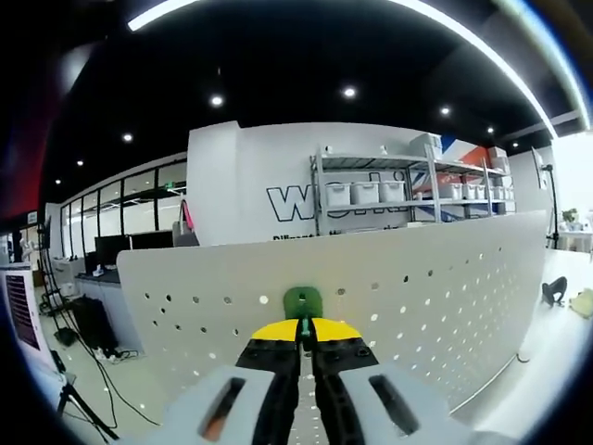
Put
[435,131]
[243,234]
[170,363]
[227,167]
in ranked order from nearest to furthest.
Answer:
[170,363] → [227,167] → [243,234] → [435,131]

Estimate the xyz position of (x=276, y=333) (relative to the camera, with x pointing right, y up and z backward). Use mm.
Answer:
(-13, -55, -91)

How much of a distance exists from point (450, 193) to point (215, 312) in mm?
3079

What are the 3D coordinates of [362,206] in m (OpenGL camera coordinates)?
(0.656, 0.224, -2.033)

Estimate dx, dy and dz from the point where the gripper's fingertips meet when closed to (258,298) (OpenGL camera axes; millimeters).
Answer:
(-27, 3, 2)

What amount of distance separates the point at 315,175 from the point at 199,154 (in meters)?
1.594

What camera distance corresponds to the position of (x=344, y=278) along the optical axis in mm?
125

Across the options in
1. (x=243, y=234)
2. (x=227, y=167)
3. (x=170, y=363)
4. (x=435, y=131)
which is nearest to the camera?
(x=170, y=363)

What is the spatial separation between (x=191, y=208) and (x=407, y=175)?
10.187ft

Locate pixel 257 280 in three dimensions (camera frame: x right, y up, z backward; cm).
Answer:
(-2.9, -3.5, -12.2)

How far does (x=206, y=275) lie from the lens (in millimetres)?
120

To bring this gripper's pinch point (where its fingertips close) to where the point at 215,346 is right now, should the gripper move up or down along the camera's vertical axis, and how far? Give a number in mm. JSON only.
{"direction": "down", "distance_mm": 43}

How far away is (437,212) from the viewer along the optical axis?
1998 mm

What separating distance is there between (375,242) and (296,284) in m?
0.060

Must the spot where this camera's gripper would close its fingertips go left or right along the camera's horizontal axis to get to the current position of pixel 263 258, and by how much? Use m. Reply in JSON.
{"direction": "left", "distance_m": 0.022}

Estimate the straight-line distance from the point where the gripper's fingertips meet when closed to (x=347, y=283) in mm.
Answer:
36

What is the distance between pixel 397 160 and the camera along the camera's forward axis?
7.187 ft

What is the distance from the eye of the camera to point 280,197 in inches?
100.21

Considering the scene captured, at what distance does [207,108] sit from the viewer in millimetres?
2301

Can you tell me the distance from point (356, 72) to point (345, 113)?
74.4 cm

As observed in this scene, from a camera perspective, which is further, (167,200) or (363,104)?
(167,200)

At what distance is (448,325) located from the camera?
0.134m

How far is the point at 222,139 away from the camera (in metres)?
2.251

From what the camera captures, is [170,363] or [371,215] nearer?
[170,363]

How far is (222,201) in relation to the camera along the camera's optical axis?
226.7 centimetres

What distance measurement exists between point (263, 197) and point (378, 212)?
1585 mm

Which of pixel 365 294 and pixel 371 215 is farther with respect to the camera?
pixel 371 215
